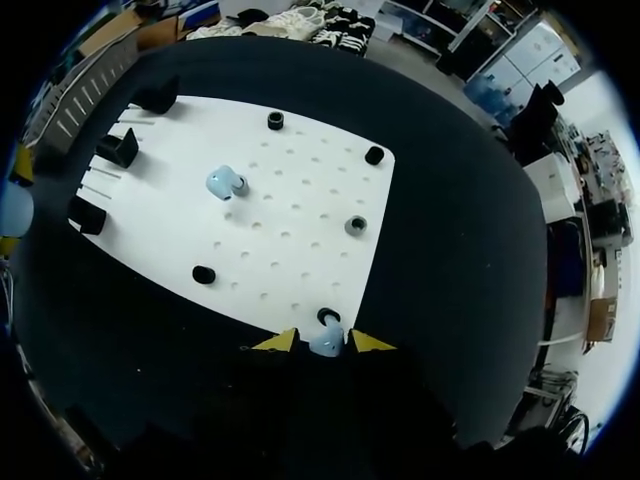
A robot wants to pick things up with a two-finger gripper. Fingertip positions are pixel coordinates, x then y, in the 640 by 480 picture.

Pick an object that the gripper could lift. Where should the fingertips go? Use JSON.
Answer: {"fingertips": [[186, 195], [278, 200]]}

